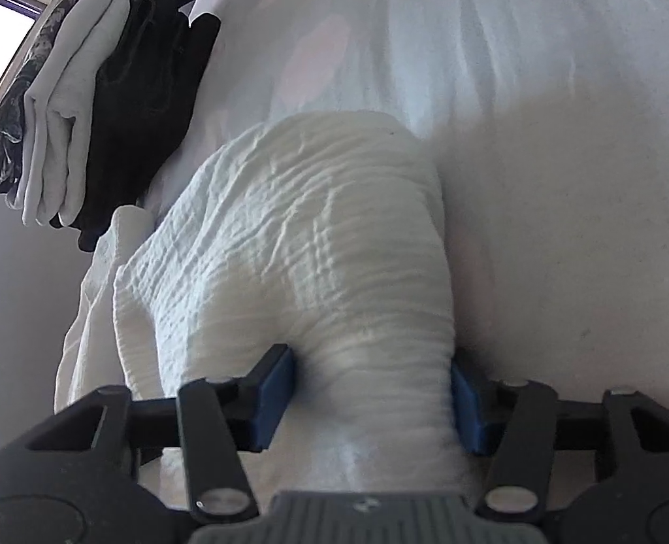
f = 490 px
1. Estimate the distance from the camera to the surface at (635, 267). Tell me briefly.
Around 105 millimeters.
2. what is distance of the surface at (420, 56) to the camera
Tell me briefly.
Looks like 197 millimeters.
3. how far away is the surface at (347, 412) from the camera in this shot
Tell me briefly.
Roughly 115 millimeters.
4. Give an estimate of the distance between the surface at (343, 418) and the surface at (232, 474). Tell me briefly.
Roughly 54 millimeters in a straight line.
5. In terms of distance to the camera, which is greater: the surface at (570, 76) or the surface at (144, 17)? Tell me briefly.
Probably the surface at (144, 17).
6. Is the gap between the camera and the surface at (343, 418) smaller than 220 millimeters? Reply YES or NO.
YES
